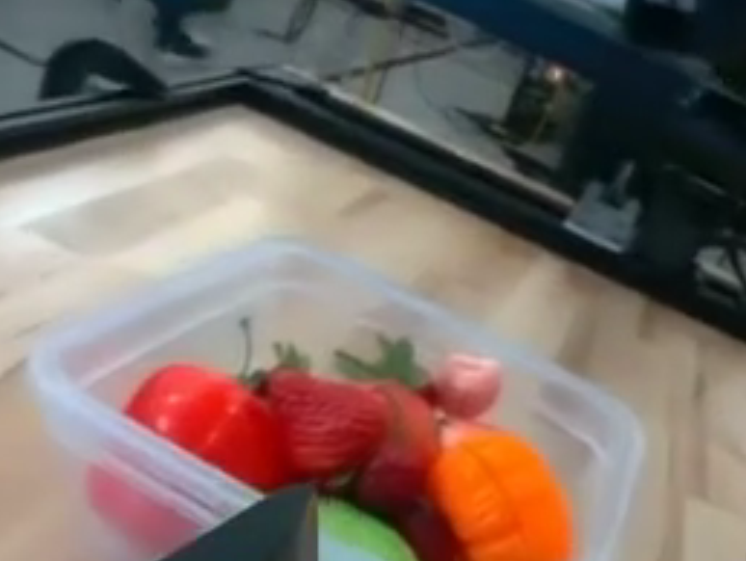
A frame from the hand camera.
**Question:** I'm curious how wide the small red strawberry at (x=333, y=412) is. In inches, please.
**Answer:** About 1.2 inches

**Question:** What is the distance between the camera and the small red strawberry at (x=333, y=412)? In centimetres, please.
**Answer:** About 29.0 centimetres

